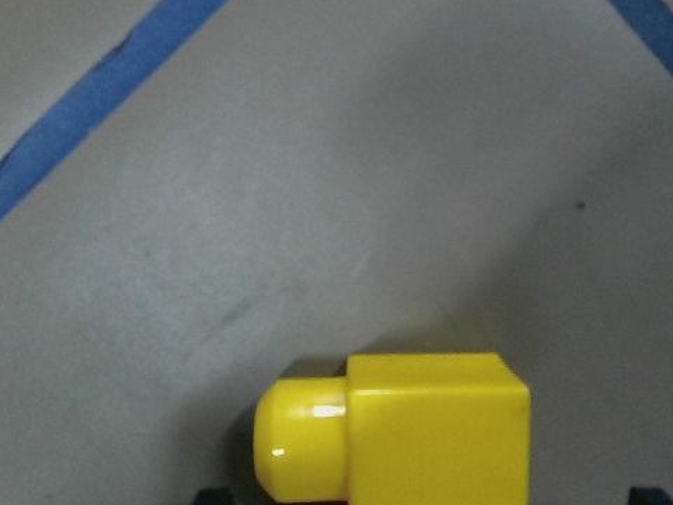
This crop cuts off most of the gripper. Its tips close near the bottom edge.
### What's the lateral misalignment of the yellow block at pixel [424, 450] relative to the jaws? Measure in inches.
0.2 inches left

### depth from camera for the yellow block at pixel [424, 450]
Measure in inches.
5.2 inches

